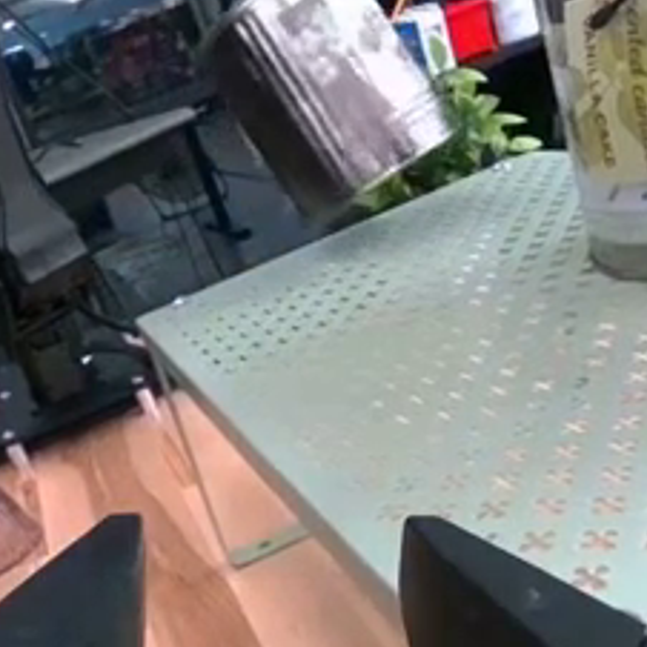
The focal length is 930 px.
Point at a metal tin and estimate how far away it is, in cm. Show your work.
Location: (319, 78)
Endpoints: (251, 136), (396, 34)
Apparent size = √((396 - 251)² + (136 - 34)²) = 177 px
True size ≈ 7.0 cm
Depth = focal length · true size / apparent size = 930 · 7.0 / 177 = 36.8 cm
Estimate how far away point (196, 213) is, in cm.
349.4
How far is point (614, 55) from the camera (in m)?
0.233
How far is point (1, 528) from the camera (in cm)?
56.3
